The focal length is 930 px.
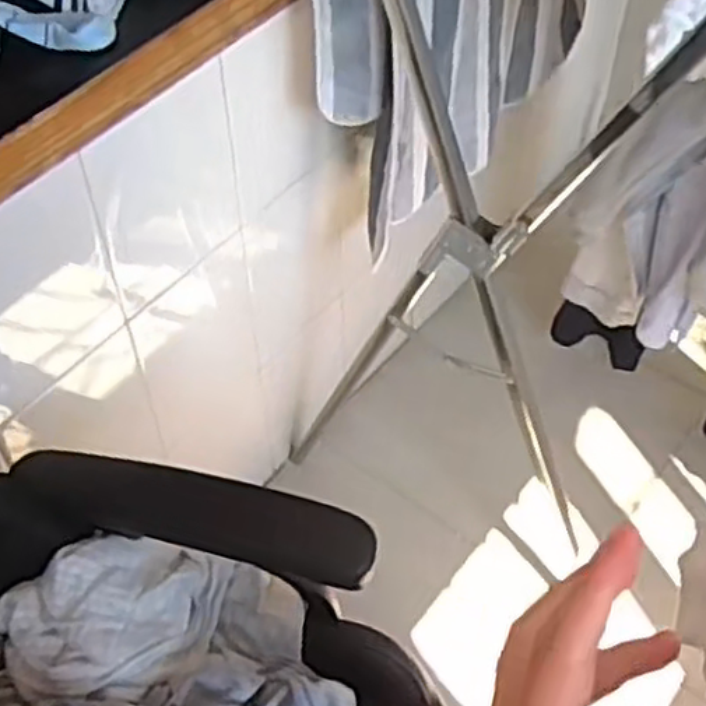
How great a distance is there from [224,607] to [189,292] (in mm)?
601

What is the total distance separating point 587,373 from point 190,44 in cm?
99.8

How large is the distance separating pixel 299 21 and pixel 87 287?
2.428 ft

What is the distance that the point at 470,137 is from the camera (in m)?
1.282

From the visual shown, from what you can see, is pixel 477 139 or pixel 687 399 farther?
pixel 687 399

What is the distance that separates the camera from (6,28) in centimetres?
83.6

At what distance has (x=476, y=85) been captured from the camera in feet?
4.099

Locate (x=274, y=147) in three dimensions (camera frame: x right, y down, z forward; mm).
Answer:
(-96, -252, 1133)

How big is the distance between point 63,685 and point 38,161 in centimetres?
48.6

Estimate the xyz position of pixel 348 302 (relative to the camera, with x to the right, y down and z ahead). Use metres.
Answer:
(-0.008, -0.079, 1.461)

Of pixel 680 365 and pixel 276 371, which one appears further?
pixel 680 365

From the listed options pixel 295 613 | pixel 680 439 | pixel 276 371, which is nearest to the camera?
pixel 295 613

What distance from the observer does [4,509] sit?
0.872m

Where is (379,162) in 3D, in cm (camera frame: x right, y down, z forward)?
(3.2, -23.9, 117.6)

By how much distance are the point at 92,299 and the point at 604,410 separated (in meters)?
0.902

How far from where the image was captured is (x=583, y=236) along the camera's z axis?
4.556ft

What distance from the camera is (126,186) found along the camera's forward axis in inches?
61.28

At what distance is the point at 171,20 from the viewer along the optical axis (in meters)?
0.928

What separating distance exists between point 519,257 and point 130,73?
36.50 inches

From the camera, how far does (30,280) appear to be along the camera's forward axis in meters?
1.483

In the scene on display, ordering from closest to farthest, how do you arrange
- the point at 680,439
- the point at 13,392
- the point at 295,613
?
the point at 295,613, the point at 13,392, the point at 680,439

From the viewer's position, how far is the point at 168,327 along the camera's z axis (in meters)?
1.618
